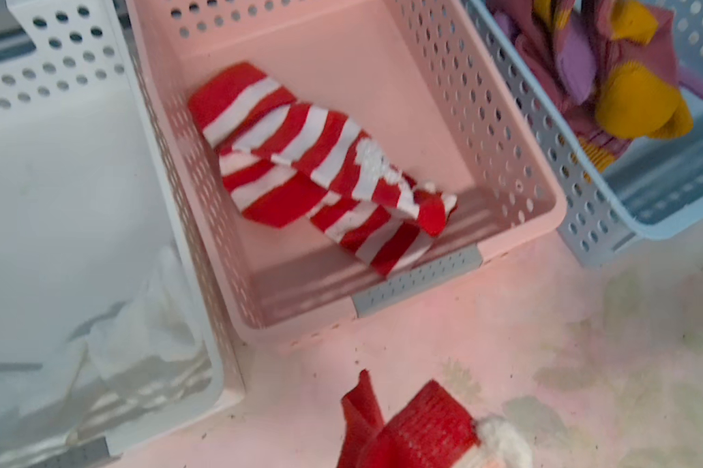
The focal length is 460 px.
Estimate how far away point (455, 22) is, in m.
0.325
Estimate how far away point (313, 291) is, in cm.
33.7
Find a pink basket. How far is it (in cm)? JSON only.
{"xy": [348, 20], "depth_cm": 41.2}
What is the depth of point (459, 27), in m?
0.323
